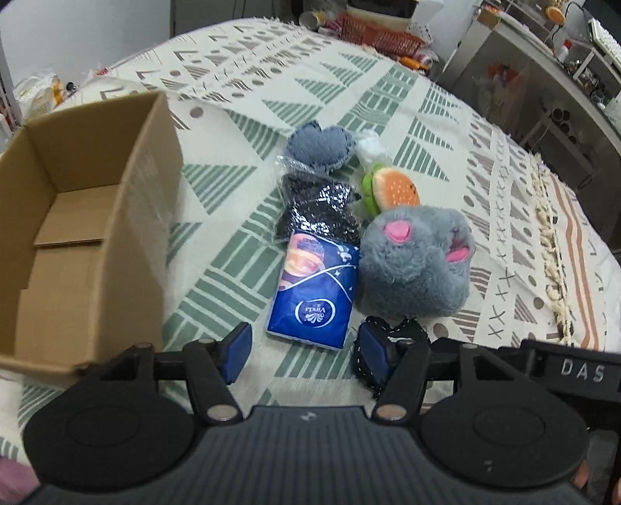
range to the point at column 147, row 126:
14.2 centimeters
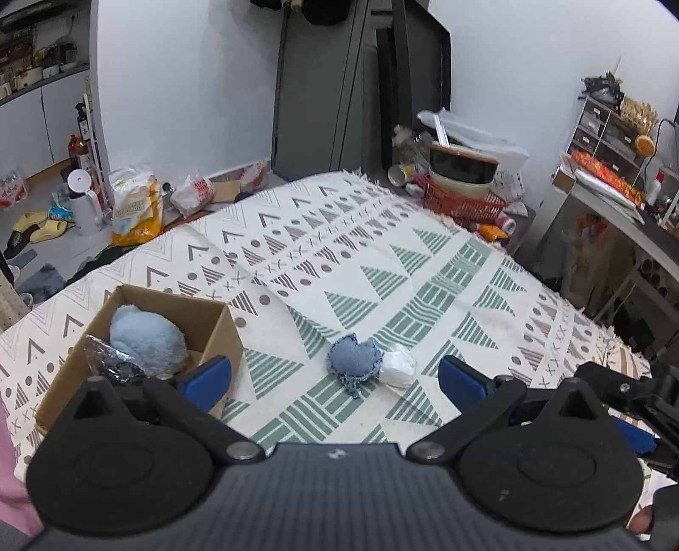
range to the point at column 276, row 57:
125.9 centimeters
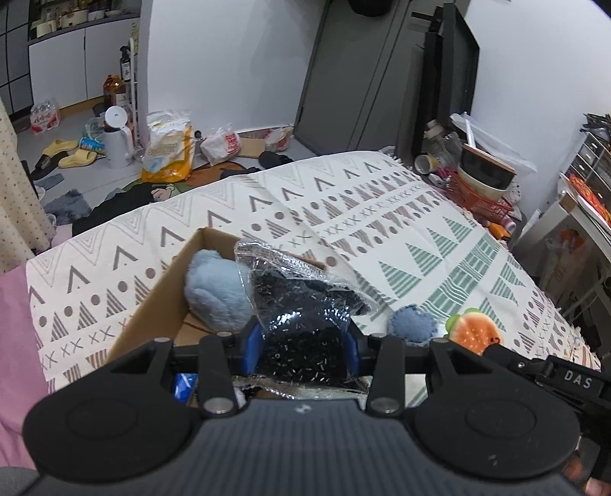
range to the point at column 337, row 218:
50.1 centimeters
